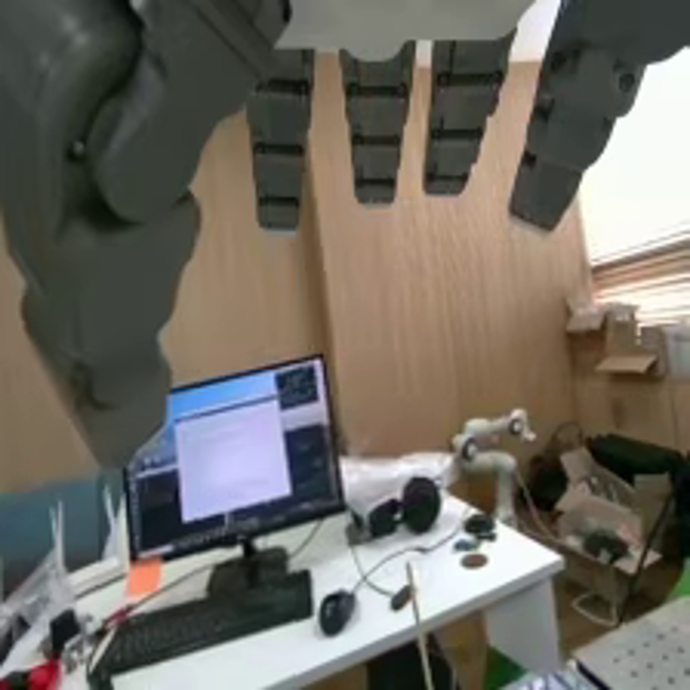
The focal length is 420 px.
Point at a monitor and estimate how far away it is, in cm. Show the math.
Location: (232, 460)
Endpoints: (124, 484), (335, 436)
Span in the image = sqrt((335 - 124)^2 + (484 - 436)^2) = 216 px
True span ≈ 53.6 cm
Depth = focal length * true span / span in the image = 420 * 53.6 / 216 = 104.2 cm
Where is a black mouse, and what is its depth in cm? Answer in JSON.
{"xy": [337, 608], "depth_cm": 81.9}
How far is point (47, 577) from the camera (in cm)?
100.3
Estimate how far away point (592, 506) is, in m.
2.154
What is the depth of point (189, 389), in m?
1.099
